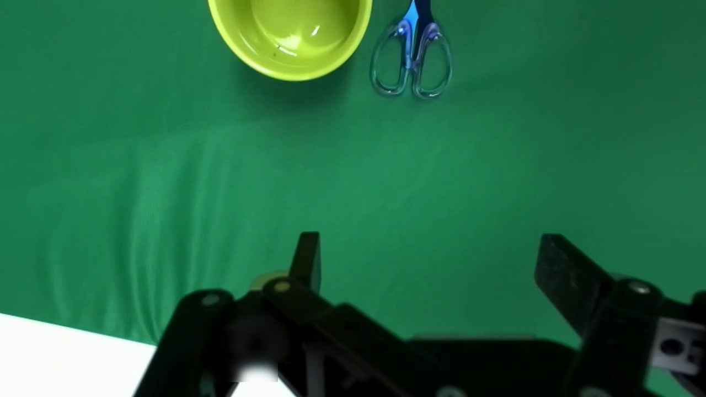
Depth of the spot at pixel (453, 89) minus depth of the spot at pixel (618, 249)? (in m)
-0.066
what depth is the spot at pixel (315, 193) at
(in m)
0.357
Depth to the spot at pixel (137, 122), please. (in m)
0.327
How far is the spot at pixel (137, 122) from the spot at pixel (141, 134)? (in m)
0.010
